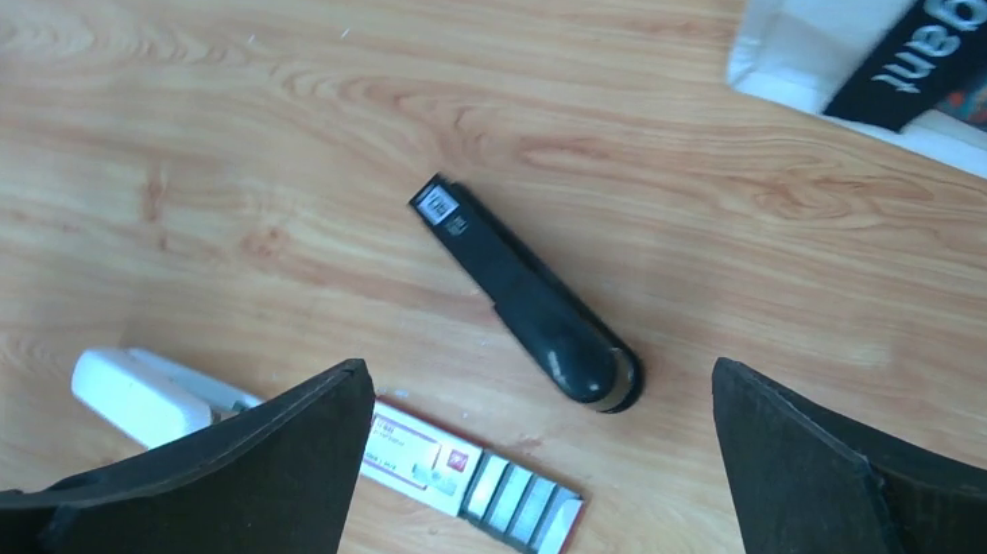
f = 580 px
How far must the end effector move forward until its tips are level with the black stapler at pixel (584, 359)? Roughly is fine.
5 centimetres
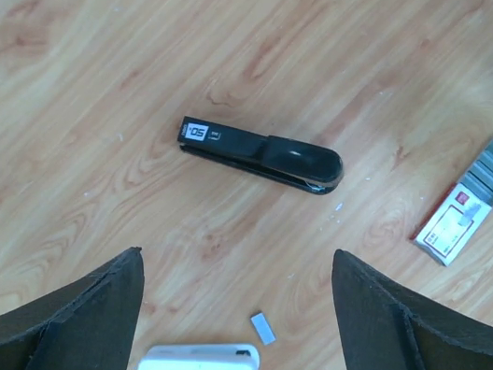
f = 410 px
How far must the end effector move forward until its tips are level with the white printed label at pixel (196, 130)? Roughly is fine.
19 centimetres
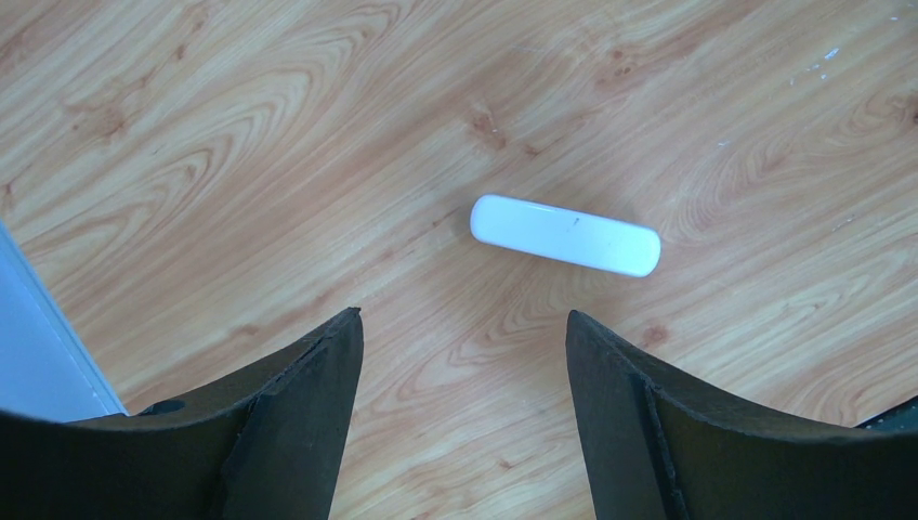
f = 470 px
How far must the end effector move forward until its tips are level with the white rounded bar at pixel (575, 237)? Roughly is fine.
9 centimetres
